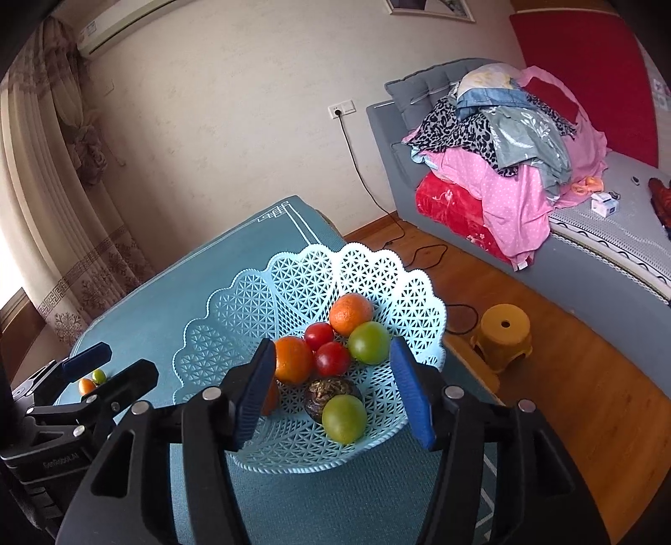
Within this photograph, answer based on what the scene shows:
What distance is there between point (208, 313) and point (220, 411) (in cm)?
17.9

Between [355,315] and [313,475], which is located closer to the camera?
[313,475]

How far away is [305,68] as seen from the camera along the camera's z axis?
47.47 inches

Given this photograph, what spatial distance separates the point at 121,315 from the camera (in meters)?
0.471

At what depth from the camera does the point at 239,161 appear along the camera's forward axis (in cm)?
134.9

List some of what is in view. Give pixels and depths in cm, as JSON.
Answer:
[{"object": "light blue lattice basket", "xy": [251, 310], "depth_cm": 25.5}, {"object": "green fruit", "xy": [344, 418], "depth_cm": 12.6}, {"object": "dark fruit", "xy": [324, 394], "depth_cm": 15.9}, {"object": "yellow stool", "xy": [505, 335], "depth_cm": 71.9}]

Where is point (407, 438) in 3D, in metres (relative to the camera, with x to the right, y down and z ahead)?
(0.050, 0.109, 0.143)

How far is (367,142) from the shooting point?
155.9 cm

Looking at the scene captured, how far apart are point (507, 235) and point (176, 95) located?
187.2 centimetres

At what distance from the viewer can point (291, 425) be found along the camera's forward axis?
0.168 meters

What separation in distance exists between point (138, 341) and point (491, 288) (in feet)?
4.291

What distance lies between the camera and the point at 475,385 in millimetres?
156

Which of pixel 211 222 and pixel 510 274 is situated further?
pixel 211 222

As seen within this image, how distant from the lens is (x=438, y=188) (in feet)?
4.241

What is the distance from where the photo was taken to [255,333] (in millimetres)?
247

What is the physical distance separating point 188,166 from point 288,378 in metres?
1.524

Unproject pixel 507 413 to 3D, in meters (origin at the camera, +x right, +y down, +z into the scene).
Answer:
(0.061, 0.048, 0.065)

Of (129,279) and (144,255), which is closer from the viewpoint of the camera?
(129,279)
